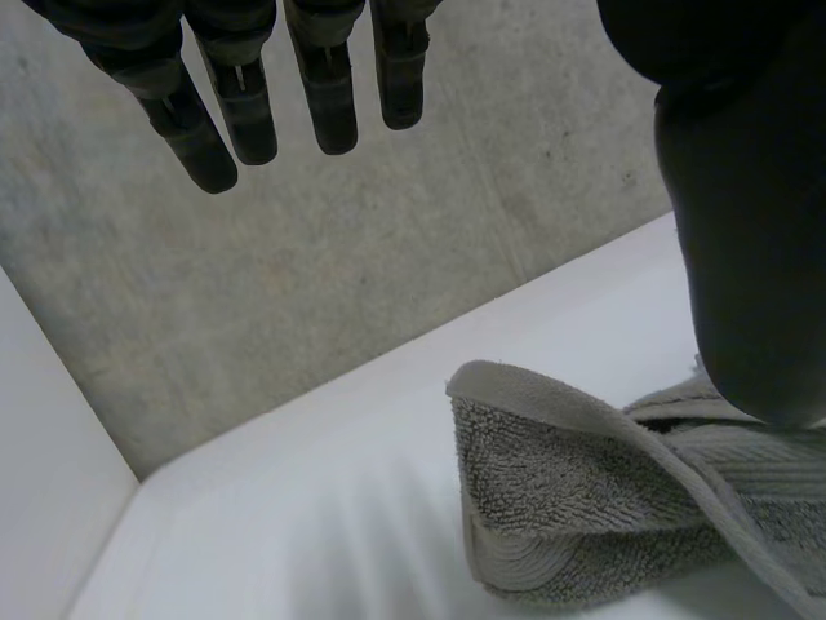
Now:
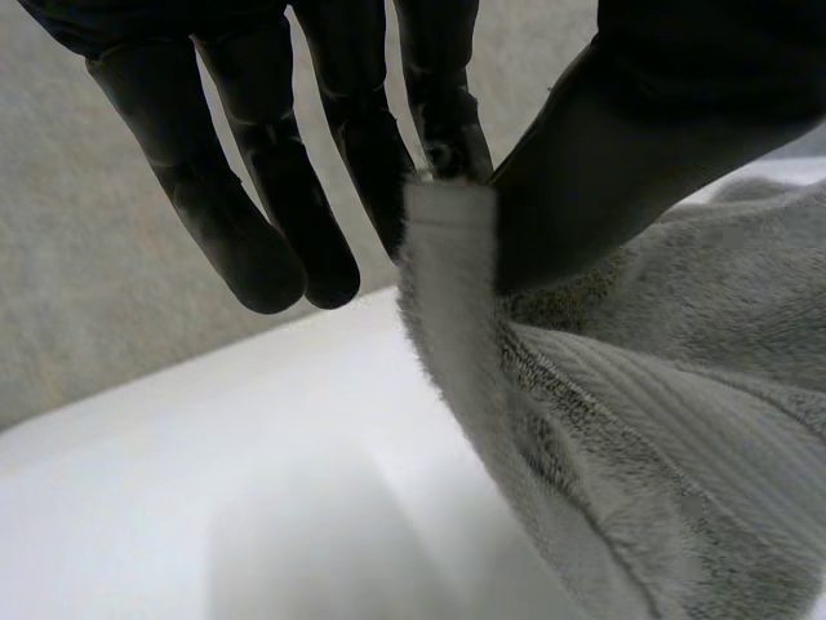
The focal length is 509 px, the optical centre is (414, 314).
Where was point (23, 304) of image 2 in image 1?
[168, 347]
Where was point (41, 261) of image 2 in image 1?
[181, 306]
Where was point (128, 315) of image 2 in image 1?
[257, 350]
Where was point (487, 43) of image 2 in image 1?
[573, 41]
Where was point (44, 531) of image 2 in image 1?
[229, 555]
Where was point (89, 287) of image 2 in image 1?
[222, 326]
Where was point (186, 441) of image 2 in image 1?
[340, 463]
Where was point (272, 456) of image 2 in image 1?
[436, 470]
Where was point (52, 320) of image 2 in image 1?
[192, 361]
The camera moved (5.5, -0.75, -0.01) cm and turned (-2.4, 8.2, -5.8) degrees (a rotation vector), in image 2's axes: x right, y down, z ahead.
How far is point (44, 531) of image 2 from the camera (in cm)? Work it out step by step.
In image 1: (229, 555)
Lens distortion: small
Without the rotation = (229, 555) rotated by (2.4, -8.2, 5.8) degrees = (122, 520)
Disparity in x = 122 − 44 = 78 px
Pixels from centre = 122 − 414 = -292 px
Depth = (focal length × move right − pixels from centre × move ahead) ÷ disparity = (509 × 5.5 − (-292) × (-0.01)) ÷ 78 = (2799.5 − 2.92) ÷ 78 = 2796.58 ÷ 78 = 35.9 cm
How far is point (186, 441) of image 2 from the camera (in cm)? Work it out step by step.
In image 1: (340, 463)
Lens distortion: small
Without the rotation = (340, 463) rotated by (2.4, -8.2, 5.8) degrees = (251, 433)
Disparity in x = 251 − 186 = 65 px
Pixels from centre = 251 − 414 = -163 px
Depth = (focal length × move right − pixels from centre × move ahead) ÷ disparity = (509 × 5.5 − (-163) × (-0.01)) ÷ 65 = (2799.5 − 1.63) ÷ 65 = 2797.87 ÷ 65 = 43.0 cm
